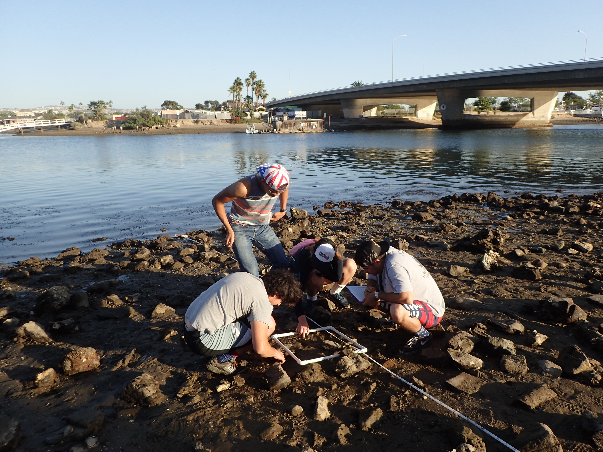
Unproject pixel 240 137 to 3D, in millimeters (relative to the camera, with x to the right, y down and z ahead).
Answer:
(-11026, -15969, 71938)

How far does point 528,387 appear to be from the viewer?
11.7 feet

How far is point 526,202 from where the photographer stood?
39.7 feet

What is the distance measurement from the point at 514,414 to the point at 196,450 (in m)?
2.51

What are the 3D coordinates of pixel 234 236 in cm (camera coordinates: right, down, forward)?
(-84, 14, 498)

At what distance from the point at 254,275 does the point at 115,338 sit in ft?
5.75

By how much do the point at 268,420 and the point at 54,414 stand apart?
1.78m

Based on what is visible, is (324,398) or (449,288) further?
(449,288)

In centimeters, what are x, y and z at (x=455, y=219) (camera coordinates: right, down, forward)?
(392, -16, 1022)

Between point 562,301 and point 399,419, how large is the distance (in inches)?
109

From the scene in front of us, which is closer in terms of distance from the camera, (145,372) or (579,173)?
(145,372)

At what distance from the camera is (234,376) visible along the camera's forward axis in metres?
3.80

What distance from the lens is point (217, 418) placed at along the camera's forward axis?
324cm

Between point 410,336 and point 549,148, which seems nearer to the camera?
point 410,336

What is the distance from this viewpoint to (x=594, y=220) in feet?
31.4

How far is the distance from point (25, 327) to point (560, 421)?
5308 millimetres

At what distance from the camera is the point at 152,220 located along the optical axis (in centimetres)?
1157

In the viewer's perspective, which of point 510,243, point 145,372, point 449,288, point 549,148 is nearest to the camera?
point 145,372

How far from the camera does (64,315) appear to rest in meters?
5.07

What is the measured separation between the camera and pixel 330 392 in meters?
3.57

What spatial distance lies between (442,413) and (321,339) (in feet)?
5.28

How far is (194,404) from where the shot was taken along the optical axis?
3.42 metres

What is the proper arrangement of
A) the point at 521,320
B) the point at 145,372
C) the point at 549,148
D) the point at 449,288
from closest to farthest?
1. the point at 145,372
2. the point at 521,320
3. the point at 449,288
4. the point at 549,148
